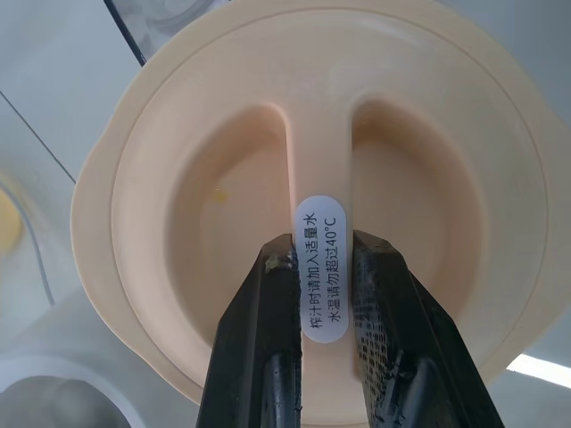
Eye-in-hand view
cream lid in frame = yes
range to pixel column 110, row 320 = 0.102 m
